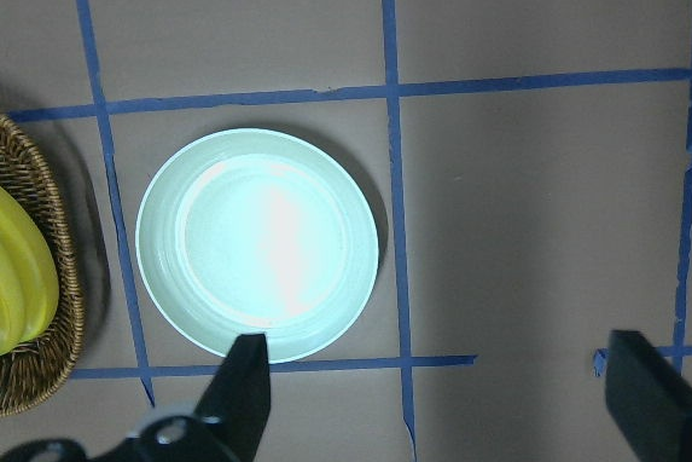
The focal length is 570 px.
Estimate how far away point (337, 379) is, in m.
0.51
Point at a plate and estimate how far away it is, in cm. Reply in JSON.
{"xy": [256, 236], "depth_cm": 47.2}
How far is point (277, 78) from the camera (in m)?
0.45
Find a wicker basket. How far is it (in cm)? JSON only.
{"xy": [39, 365], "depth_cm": 49.2}
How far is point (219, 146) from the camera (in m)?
0.45
